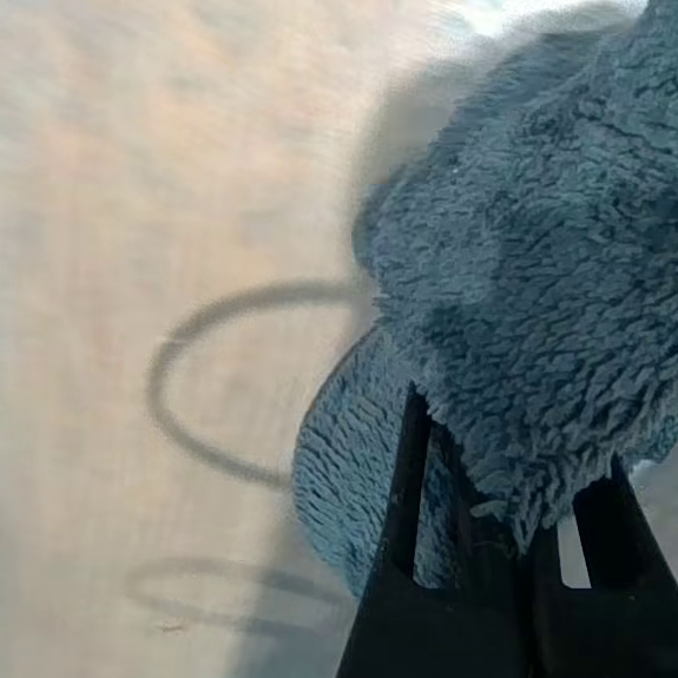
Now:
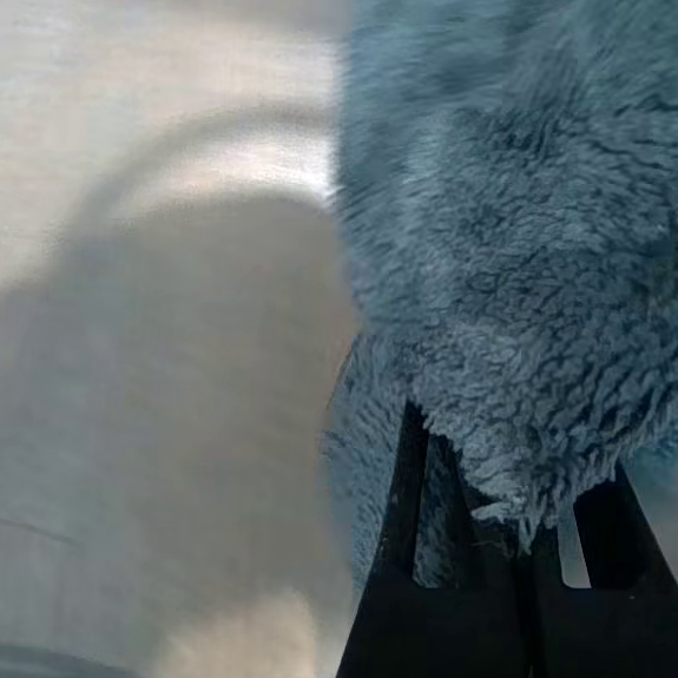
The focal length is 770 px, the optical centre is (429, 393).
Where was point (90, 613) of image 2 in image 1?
out of view
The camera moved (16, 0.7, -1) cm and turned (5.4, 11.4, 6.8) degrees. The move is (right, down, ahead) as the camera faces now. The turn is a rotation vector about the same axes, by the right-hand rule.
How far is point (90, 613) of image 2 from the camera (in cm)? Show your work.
Match in image 1: out of view, so can't triangulate
Depth by eye ≈ 23.0 cm
